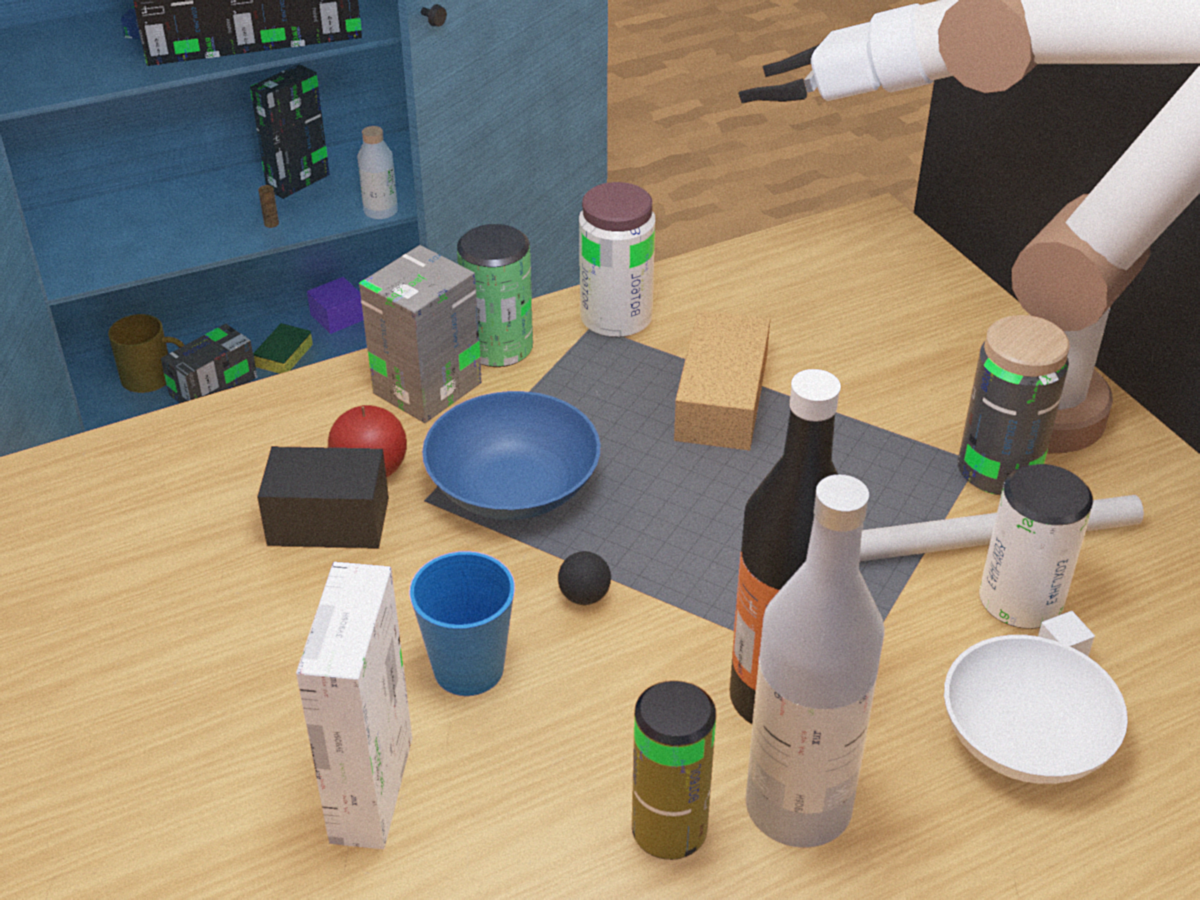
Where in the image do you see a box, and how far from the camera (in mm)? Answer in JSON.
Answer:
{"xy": [356, 704], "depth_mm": 989}

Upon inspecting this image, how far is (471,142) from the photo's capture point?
216.1cm

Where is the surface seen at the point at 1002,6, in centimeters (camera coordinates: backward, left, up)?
(-126.4, -32.1, 35.4)

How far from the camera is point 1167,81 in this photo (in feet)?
4.47

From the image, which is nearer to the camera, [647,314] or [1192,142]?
[1192,142]

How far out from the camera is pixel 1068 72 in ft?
4.83

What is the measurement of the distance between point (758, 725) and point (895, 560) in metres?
0.30

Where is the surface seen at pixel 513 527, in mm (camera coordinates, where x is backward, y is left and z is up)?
(-1329, 73, -65)

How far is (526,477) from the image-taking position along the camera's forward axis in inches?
53.90

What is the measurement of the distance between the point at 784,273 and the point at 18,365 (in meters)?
1.13

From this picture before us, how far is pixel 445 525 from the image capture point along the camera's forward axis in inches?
52.42

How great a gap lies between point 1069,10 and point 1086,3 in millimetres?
15

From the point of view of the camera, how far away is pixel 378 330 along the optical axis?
139.6 centimetres

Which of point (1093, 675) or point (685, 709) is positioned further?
point (1093, 675)

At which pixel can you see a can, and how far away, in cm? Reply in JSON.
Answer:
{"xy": [500, 291], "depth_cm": 142.7}

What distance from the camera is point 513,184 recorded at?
7.507ft

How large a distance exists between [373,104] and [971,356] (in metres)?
1.35

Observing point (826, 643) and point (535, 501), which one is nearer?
point (826, 643)

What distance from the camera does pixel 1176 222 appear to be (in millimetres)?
1405
